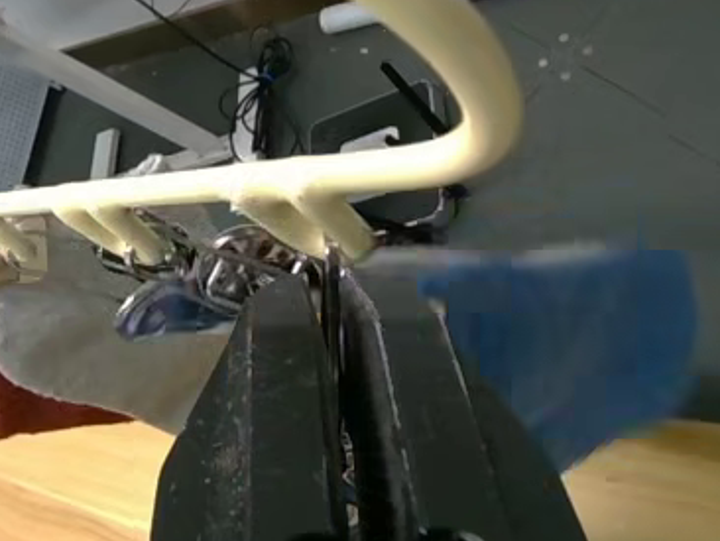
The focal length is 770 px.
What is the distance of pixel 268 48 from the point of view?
4.672 ft

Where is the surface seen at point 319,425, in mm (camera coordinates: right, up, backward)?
(-4, -14, -69)

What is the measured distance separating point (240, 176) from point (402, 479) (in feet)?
0.14

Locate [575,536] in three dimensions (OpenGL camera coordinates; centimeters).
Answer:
(1.7, -2.2, -6.7)

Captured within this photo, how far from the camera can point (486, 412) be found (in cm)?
7.5

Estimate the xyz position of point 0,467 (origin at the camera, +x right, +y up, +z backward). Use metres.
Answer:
(-0.261, -0.144, -0.541)

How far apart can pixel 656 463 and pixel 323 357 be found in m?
0.26

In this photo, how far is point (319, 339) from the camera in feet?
0.26

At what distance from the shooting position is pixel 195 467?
69 mm

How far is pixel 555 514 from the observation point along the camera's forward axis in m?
0.07

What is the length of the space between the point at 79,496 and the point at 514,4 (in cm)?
95.3

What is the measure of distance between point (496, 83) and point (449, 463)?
37 mm

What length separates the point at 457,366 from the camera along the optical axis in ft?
0.25

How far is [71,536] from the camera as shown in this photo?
0.47 metres

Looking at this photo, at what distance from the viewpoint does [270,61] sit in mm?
1390

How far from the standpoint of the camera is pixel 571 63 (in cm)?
108.3
